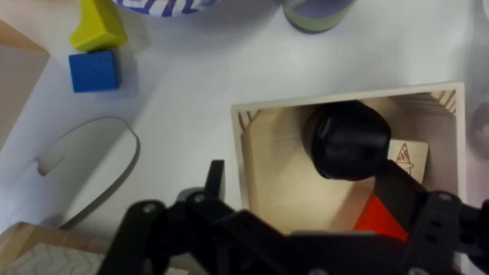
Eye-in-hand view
- the wooden box depth value: 23 cm
- the blue block at (94, 71) width: 4 cm
- spatial distance the pale block at (408, 158) to the bench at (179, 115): 18 cm
